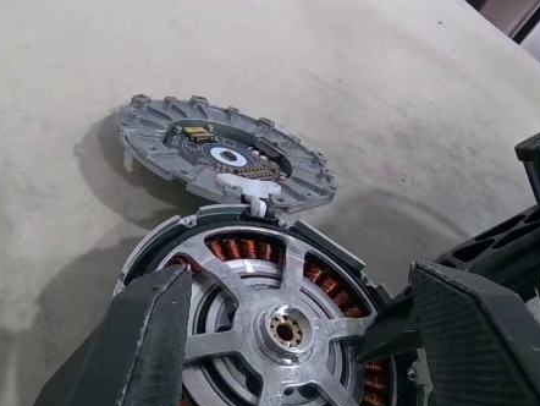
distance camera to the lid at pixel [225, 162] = 6.8in
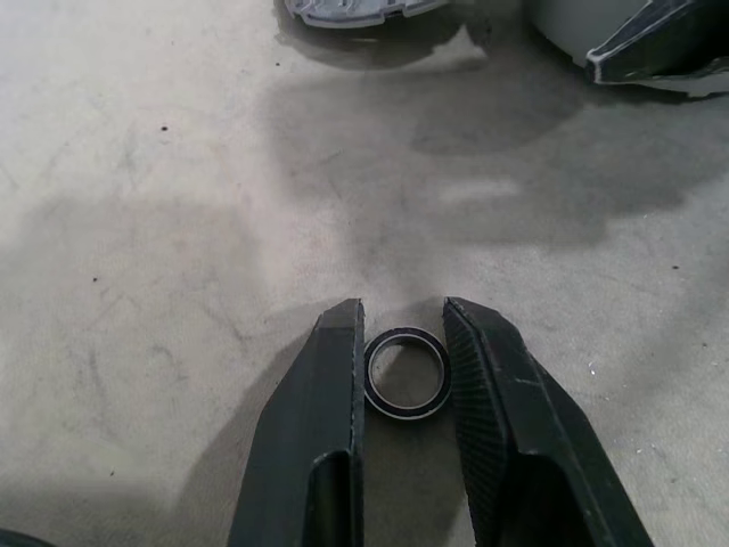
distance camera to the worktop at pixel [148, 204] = 5.1in
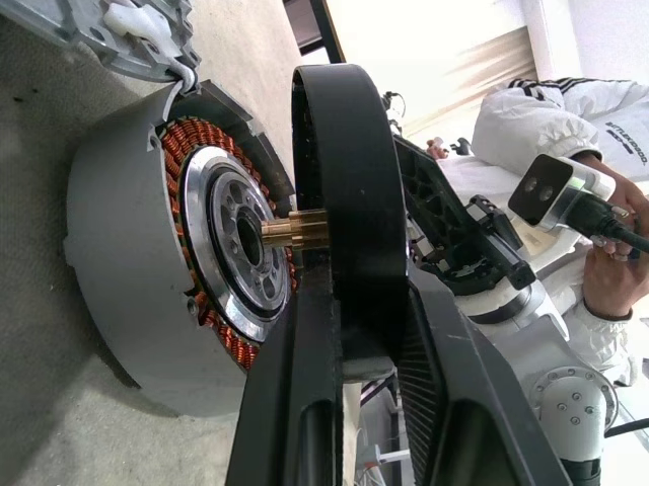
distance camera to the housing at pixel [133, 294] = 3.8in
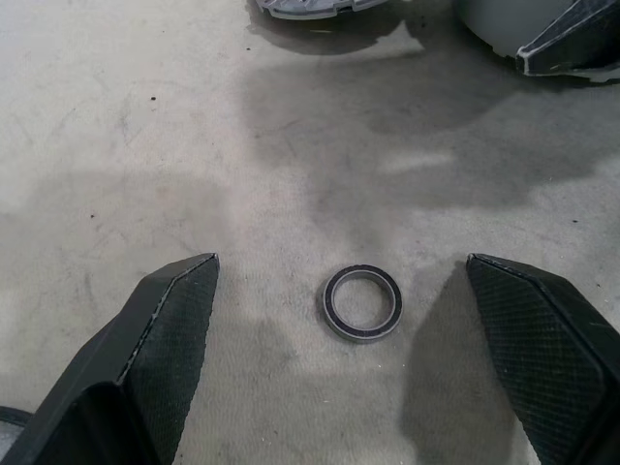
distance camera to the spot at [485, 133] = 5.1in
